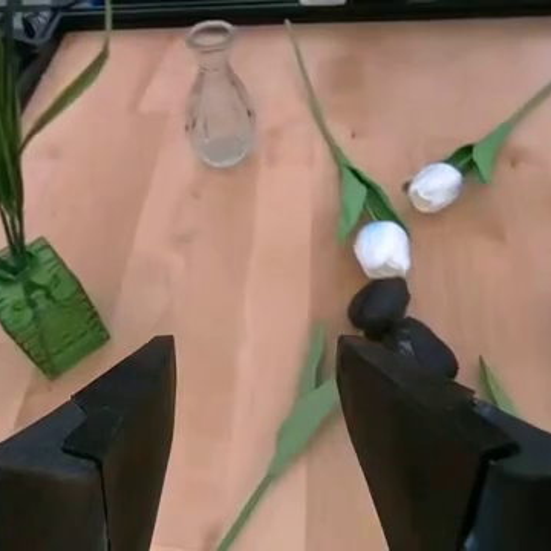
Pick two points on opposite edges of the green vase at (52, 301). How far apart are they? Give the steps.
Real size: about 4.9 cm
Endpoints: (9, 333), (79, 283)
Apparent size = sqrt((79 - 9)^2 + (333 - 283)^2) = 86 px
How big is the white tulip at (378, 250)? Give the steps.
Real size: about 3.6 cm
Endpoints: (354, 250), (409, 250)
Apparent size = 409 - 354 = 55 px
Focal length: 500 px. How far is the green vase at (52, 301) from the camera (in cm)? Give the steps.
Distance = focal length * real size / apparent size = 500 * 4.9 / 86 = 28.5 cm
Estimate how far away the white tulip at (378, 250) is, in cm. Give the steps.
Distance = focal length * real size / apparent size = 500 * 3.6 / 55 = 32.7 cm
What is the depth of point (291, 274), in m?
0.370
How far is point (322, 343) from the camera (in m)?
0.330
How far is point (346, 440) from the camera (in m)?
0.297
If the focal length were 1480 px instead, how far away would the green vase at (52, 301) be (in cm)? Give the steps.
Distance = focal length * real size / apparent size = 1480 * 4.9 / 86 = 84.3 cm
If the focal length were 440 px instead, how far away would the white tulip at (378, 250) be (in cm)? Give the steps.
Distance = focal length * real size / apparent size = 440 * 3.6 / 55 = 28.8 cm
